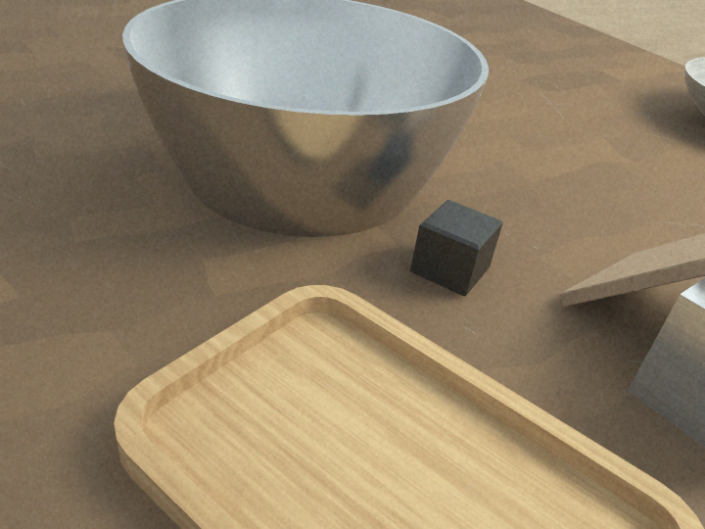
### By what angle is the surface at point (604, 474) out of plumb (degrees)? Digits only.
1

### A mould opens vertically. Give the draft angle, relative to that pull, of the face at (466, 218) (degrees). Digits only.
90

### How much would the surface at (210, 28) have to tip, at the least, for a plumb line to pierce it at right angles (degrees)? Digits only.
78

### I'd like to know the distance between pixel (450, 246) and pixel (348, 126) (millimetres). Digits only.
61

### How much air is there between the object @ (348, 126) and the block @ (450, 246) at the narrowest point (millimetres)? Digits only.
15

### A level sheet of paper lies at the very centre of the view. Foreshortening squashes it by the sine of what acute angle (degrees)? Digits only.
36

